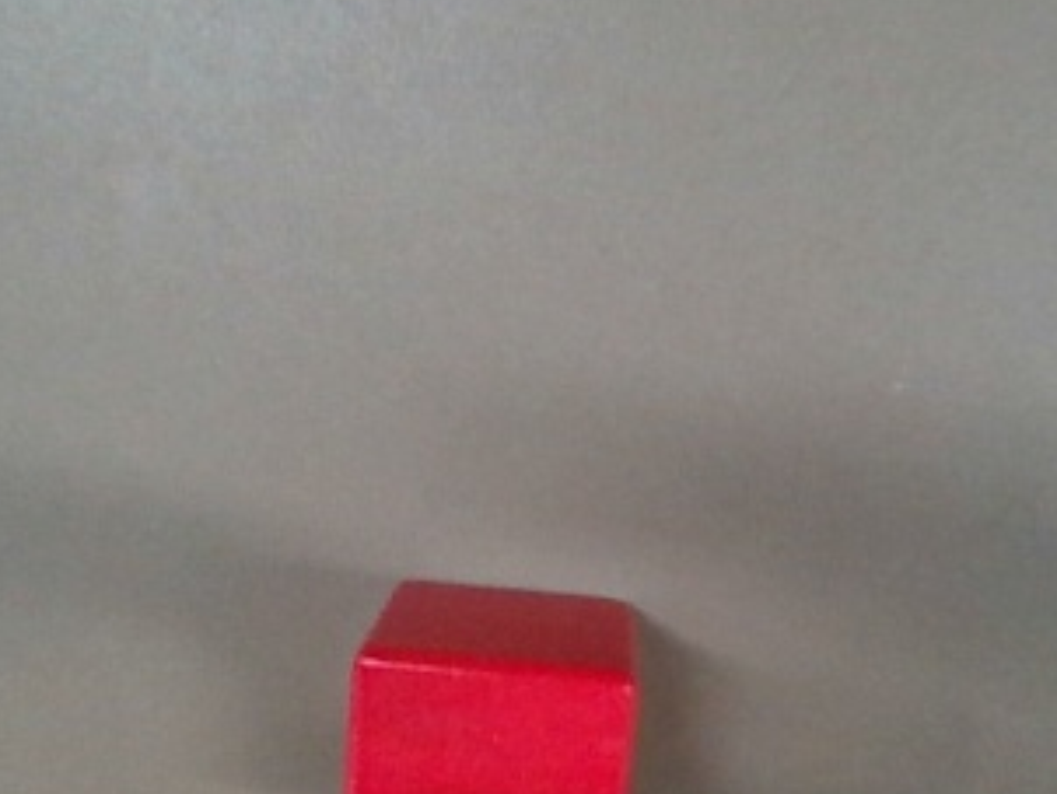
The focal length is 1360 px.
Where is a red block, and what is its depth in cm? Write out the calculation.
Position in the image: (491, 722)
Opposite edges: (350, 740), (629, 766)
Apparent size = √((629 - 350)² + (766 - 740)²) = 280 px
Actual size ≈ 4.7 cm
Distance = focal length · actual size / apparent size = 1360 · 4.7 / 280 = 22.8 cm
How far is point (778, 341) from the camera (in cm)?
26.3
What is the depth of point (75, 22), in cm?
25.1
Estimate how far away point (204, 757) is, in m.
0.28
